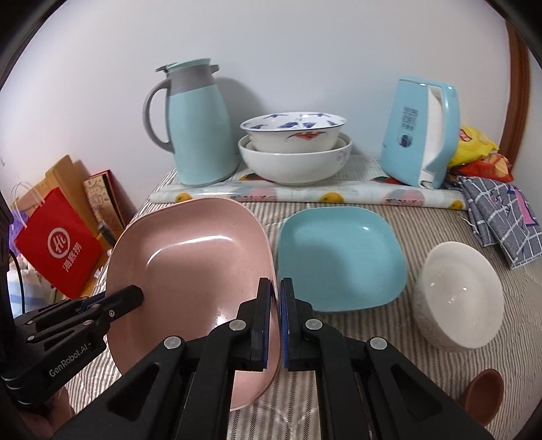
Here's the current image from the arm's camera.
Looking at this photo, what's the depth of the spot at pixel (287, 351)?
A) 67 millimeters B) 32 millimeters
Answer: A) 67 millimeters
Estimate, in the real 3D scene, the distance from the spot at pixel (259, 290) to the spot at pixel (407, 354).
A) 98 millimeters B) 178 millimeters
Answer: B) 178 millimeters
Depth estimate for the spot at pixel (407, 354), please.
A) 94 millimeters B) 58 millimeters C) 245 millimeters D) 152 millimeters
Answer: D) 152 millimeters
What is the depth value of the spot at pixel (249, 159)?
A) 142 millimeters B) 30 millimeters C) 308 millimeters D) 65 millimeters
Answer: C) 308 millimeters
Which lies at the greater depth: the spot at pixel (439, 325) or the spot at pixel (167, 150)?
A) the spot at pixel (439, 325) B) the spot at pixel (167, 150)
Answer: B) the spot at pixel (167, 150)
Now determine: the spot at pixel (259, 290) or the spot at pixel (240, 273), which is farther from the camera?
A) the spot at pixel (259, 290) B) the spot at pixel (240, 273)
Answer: B) the spot at pixel (240, 273)
